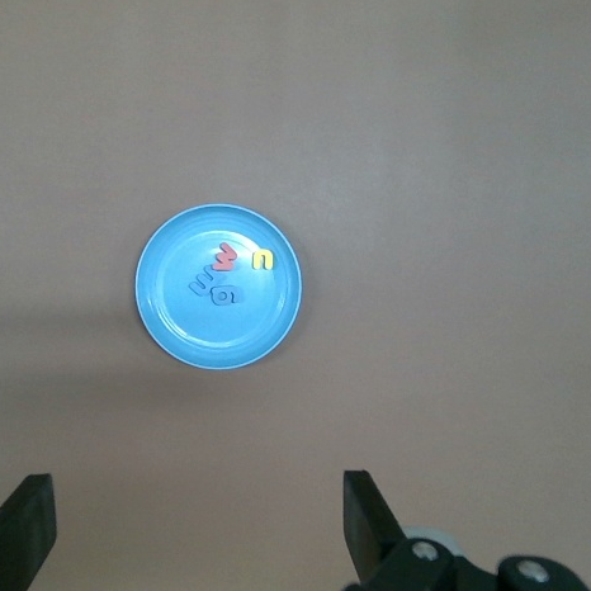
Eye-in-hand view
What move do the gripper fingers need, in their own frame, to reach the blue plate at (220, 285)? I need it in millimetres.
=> Right 0 millimeters, then up 26 millimeters, then forward 445 millimeters.
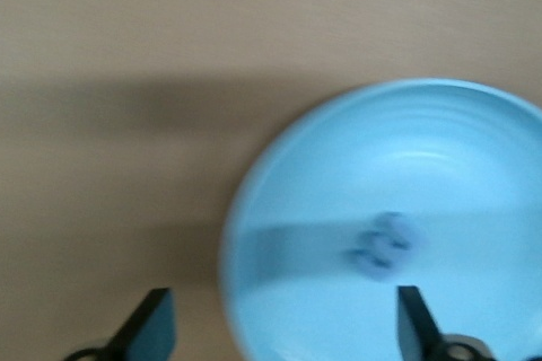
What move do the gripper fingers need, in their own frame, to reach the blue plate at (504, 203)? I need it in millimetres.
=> Right 114 millimeters, then up 16 millimeters, then forward 73 millimeters.
